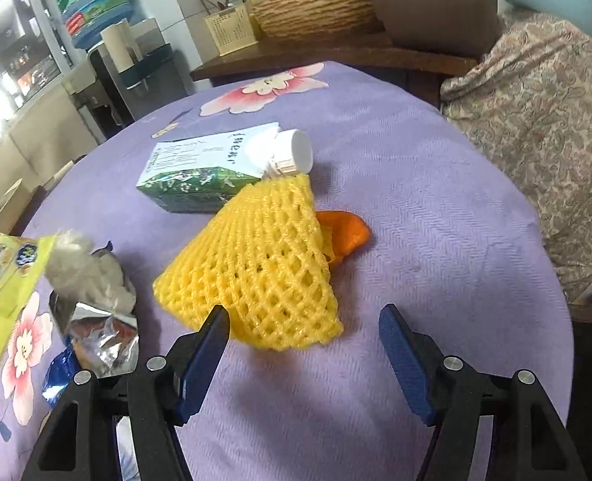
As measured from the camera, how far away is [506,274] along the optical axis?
0.11 m

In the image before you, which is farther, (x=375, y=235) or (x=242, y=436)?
(x=375, y=235)

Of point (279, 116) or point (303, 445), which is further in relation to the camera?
point (279, 116)

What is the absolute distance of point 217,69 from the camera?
659 mm

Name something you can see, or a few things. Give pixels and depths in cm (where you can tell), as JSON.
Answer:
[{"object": "yellow foam mesh fruit sleeve", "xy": [263, 267]}, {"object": "white screw cap", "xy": [294, 151], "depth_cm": 14.5}]

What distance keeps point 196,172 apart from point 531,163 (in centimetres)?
57.3

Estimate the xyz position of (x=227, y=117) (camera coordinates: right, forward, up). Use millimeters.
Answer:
(-73, 262, 128)

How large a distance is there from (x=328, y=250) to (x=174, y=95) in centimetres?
98.8

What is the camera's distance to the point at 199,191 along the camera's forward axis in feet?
0.56

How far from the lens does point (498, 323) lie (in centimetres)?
9.7

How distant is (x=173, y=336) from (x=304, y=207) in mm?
110

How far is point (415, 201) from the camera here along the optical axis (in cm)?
14.7

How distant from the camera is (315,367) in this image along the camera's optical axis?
11.8 centimetres

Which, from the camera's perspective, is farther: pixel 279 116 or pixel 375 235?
pixel 279 116

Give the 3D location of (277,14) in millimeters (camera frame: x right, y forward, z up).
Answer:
(-47, 469, 513)

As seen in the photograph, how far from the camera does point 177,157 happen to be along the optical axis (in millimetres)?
175

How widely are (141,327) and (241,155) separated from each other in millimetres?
130

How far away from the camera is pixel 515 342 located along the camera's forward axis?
3.55 inches
